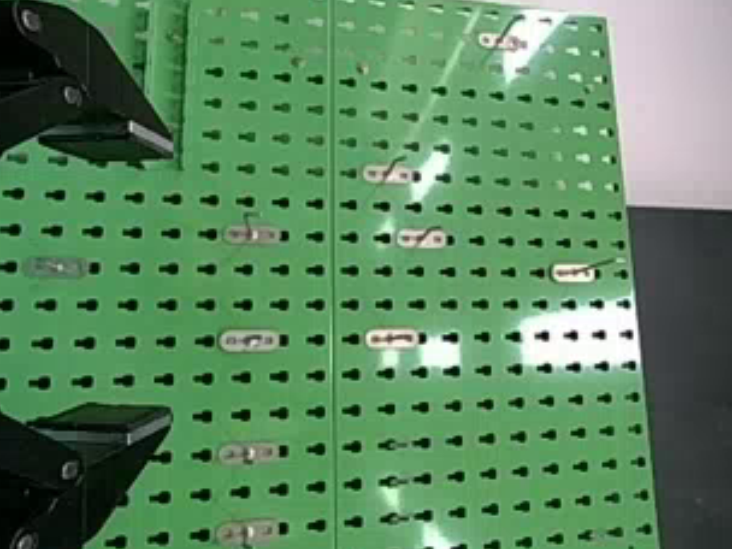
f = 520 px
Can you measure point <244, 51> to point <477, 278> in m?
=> 0.549 m
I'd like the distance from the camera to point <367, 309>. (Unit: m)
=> 0.842 m
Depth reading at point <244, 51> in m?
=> 0.888 m
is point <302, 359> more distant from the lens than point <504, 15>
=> nope
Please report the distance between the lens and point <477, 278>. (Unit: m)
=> 0.878 m
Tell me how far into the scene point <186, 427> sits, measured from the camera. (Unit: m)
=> 0.774 m
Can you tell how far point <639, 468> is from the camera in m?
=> 0.864 m
